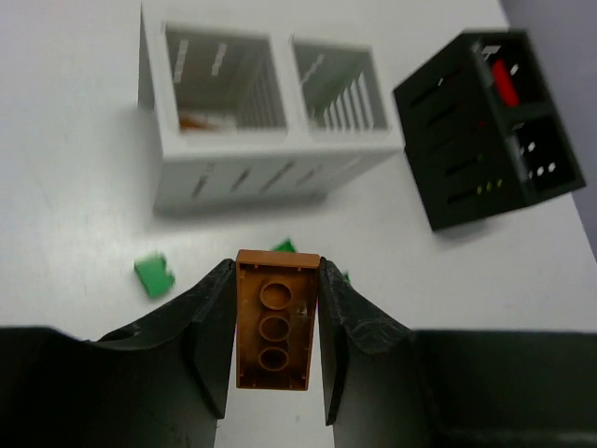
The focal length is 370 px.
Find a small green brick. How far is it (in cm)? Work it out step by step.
Location: (156, 279)
Endpoints: (146, 257), (164, 293)
Apparent size = √((164 − 146)² + (293 − 257)²) = 40 px
Physical size ≈ 3.2 cm
Distance = focal length × physical size ÷ apparent size = 370 × 3.2 ÷ 40 = 29.6 cm
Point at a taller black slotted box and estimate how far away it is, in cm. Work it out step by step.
Location: (490, 153)
Endpoints: (451, 41), (509, 210)
Apparent size = √((509 − 451)² + (210 − 41)²) = 179 px
Physical size ≈ 18.4 cm
Distance = focal length × physical size ÷ apparent size = 370 × 18.4 ÷ 179 = 38.0 cm
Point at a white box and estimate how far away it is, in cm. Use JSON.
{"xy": [293, 116], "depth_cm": 26.0}
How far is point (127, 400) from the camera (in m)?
0.055
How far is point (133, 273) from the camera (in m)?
0.318
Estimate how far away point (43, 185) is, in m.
0.303
